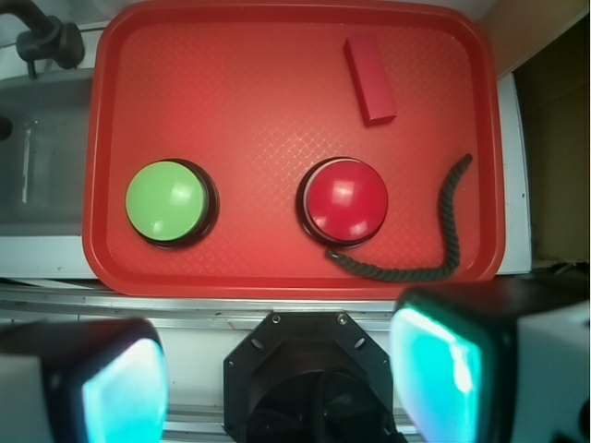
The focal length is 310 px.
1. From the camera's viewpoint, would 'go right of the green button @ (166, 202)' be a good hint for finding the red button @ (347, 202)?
yes
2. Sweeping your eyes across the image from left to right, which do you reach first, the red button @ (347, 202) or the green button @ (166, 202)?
the green button
